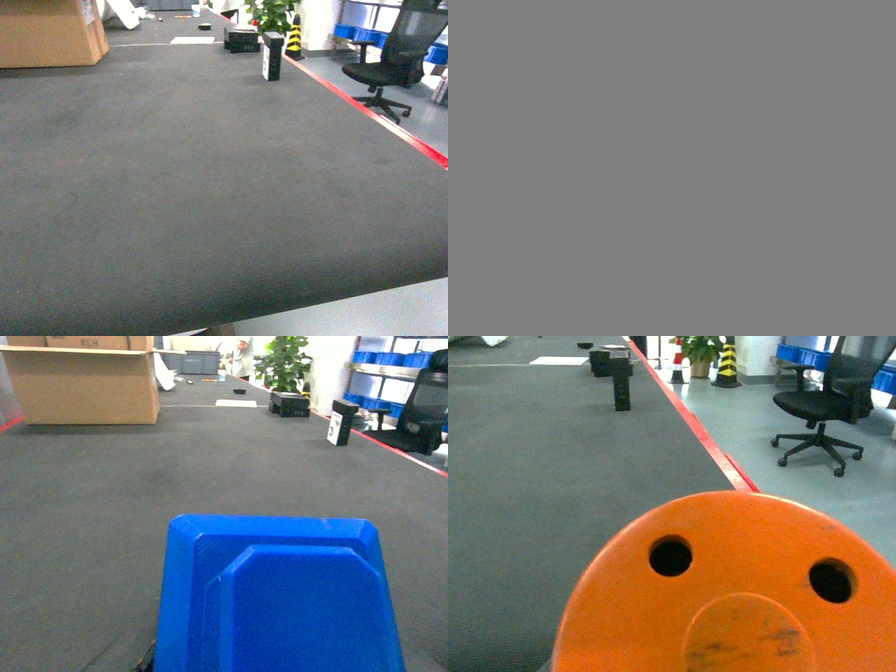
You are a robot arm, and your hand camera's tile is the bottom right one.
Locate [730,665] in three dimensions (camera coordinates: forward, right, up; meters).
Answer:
(0.068, 0.011, -0.030)

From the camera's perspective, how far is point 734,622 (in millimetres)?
71

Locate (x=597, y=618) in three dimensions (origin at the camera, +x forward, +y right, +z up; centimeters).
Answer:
(7.3, -1.5, -2.3)

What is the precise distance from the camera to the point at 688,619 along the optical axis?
73mm

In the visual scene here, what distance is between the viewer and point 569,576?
1.382 feet

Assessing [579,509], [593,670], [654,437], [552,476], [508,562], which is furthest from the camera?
[654,437]

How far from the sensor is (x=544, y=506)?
0.55 metres

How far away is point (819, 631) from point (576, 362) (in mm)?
1610

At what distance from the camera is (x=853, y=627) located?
7.1cm

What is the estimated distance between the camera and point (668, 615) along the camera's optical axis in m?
0.07

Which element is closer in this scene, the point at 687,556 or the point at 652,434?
the point at 687,556

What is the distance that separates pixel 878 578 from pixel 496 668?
364 millimetres

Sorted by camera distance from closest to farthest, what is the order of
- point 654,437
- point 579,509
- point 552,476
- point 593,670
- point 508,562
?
1. point 593,670
2. point 508,562
3. point 579,509
4. point 552,476
5. point 654,437

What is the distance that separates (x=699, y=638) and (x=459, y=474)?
67.7cm

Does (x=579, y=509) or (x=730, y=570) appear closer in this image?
(x=730, y=570)

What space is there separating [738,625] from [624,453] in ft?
2.23

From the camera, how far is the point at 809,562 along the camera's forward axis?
7.8cm

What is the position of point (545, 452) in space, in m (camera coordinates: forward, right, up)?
(0.724, -0.252, 0.102)

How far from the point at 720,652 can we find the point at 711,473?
1.968 feet

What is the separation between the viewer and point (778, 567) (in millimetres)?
77

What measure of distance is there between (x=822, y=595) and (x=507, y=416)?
962mm

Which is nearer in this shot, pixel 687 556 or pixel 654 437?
pixel 687 556

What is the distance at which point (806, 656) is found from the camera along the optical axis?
6.8cm
